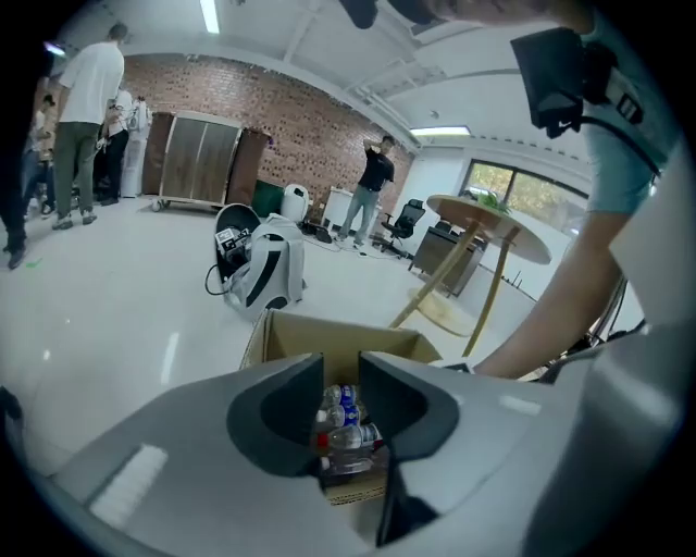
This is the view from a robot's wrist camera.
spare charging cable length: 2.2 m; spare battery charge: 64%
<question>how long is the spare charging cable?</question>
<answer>2.2 m</answer>
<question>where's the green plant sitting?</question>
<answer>on the round wooden table</answer>
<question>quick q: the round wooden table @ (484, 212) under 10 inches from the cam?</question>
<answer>No.</answer>
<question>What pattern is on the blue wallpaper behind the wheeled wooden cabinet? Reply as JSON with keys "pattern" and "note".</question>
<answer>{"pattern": null, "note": "The wall behind the cabinet is reddish-brown brick, not blue wallpaper."}</answer>
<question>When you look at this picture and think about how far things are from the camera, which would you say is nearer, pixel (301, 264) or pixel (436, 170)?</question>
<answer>Pixel (301, 264) is closer to the camera.</answer>
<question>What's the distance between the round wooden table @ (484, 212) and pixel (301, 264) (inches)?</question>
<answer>About 27.0 inches.</answer>
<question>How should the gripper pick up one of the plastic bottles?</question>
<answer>Close the jaws gently around the middle of the bottle so the thin plastic doesn't crush.</answer>
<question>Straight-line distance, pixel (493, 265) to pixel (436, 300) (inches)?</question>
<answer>Looks like 112.0 inches.</answer>
